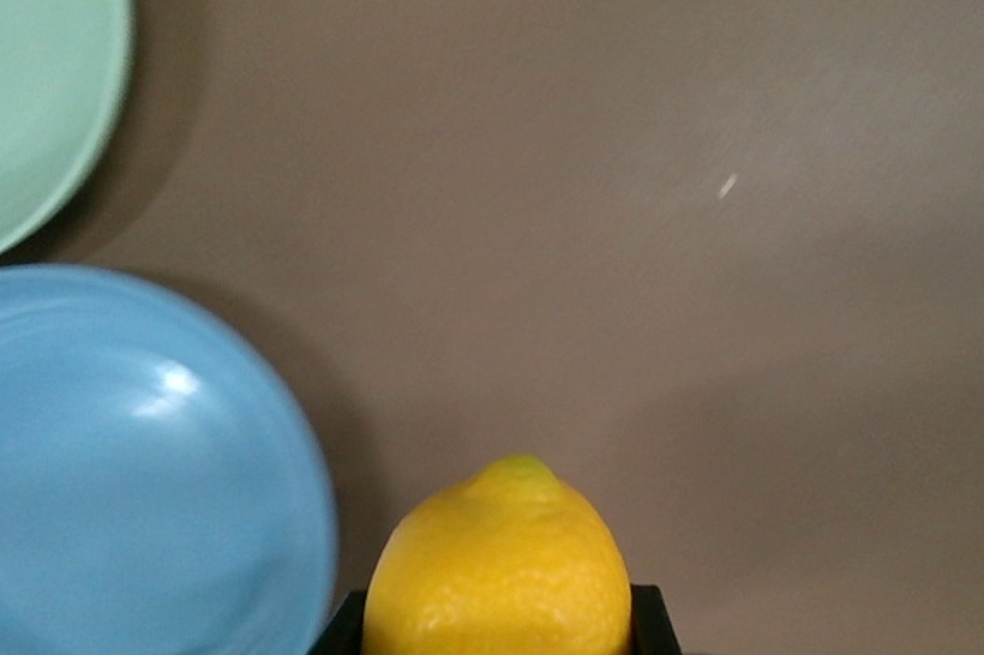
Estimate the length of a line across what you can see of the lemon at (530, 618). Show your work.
Actual size ≈ 5.4 cm
Edge pixels: (364, 618), (631, 618)
Apparent size = 631 − 364 = 267 px
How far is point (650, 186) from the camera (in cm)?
25.5
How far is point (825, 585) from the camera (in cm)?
27.2
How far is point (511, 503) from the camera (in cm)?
13.6
